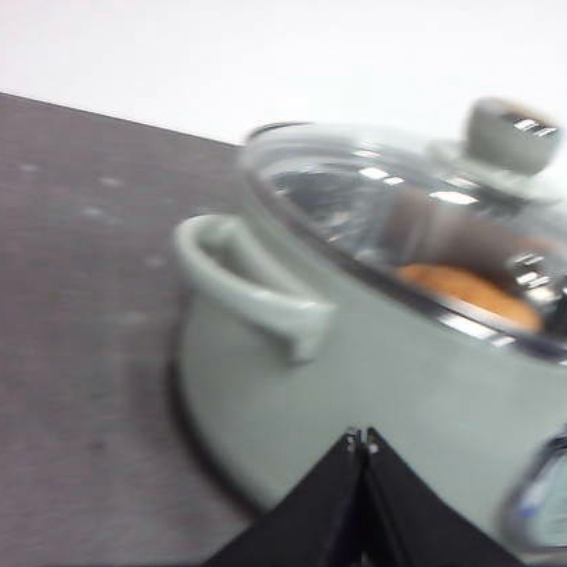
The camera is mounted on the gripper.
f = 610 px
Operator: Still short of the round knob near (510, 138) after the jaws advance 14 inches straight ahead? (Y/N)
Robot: N
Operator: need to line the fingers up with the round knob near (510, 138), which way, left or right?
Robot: Right
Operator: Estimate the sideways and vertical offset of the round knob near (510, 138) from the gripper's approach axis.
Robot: 2.6 inches right, 2.1 inches up
